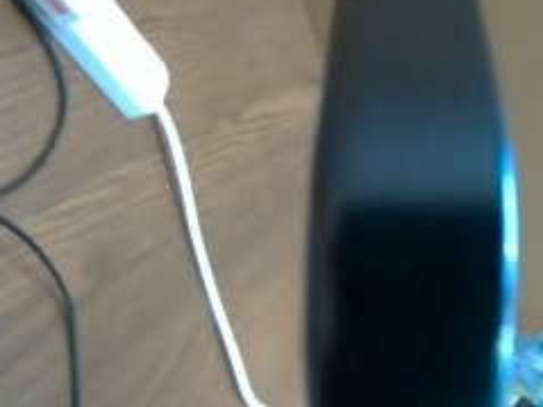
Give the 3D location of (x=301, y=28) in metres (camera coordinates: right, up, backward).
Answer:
(0.041, 0.233, -0.990)

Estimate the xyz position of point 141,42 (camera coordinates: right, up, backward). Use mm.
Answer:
(-111, 141, -665)

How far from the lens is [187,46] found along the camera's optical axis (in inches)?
30.26

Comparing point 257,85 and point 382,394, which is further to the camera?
point 257,85

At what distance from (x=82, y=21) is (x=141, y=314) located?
24.4 centimetres

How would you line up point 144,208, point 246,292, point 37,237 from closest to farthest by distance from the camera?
point 37,237
point 144,208
point 246,292

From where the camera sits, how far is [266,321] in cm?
78.4

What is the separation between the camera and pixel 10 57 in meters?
0.578

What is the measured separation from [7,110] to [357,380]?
56.3 centimetres

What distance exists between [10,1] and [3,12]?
0.014 metres

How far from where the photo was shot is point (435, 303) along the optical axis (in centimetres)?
4.2

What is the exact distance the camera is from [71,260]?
0.586 m

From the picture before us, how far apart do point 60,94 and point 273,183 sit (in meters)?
0.304

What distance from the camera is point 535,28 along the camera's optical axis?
892 mm

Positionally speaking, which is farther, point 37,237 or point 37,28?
point 37,28

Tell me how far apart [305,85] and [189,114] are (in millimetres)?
262

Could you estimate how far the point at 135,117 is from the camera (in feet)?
2.194

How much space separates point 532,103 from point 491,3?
137mm

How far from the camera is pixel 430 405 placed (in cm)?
4.4

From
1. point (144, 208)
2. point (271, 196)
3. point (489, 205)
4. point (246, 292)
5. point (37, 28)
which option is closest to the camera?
point (489, 205)

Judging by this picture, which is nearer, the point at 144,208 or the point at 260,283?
the point at 144,208

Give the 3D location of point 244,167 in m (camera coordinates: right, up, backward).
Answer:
(-0.027, 0.039, -0.807)

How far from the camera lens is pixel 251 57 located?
0.867m
